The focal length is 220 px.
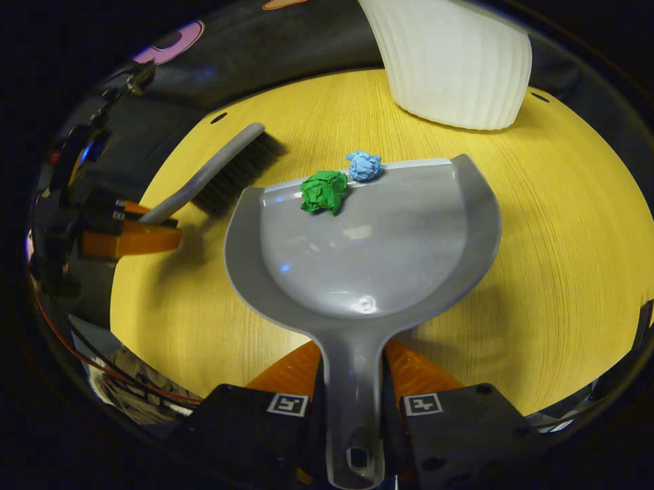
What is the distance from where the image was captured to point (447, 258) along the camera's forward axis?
13.8 centimetres

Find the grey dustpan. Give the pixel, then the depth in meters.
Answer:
[372, 238], 0.164 meters

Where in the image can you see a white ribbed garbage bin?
(458, 64)

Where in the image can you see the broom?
(216, 174)

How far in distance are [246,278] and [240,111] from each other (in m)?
0.510

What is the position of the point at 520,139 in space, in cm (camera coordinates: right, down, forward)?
(23.3, -15.5, 15.6)

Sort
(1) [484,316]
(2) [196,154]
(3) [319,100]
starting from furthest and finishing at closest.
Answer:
(2) [196,154] > (3) [319,100] > (1) [484,316]

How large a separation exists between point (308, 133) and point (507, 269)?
289 millimetres

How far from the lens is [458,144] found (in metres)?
0.180

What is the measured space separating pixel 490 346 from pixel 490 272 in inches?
2.43

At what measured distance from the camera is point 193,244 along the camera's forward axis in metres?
0.240

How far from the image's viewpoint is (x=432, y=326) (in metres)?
0.124

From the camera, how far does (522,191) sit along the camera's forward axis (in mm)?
135

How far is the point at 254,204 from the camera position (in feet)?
0.665

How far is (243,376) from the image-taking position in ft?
0.497

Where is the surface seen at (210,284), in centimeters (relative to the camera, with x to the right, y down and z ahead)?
(-12.5, 4.6, 20.3)

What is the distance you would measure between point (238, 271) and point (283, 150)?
0.642 feet

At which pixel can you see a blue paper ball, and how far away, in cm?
(364, 165), 17.1 cm

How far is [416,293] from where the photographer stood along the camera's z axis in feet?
0.447

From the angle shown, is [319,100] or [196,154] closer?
[319,100]

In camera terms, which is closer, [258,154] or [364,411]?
[364,411]

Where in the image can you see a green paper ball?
[323, 191]
